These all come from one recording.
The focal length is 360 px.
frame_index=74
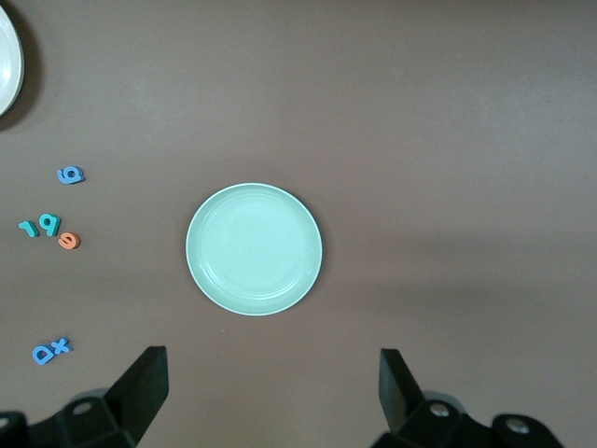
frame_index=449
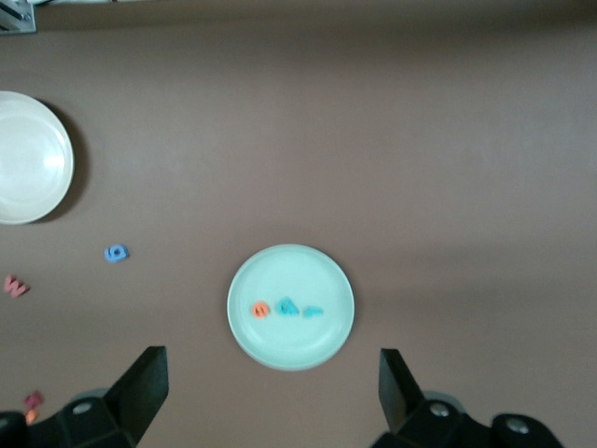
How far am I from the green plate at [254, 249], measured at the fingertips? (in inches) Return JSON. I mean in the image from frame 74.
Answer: {"value_in": 15.2}
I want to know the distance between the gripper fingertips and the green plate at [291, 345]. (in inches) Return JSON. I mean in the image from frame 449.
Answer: {"value_in": 17.5}
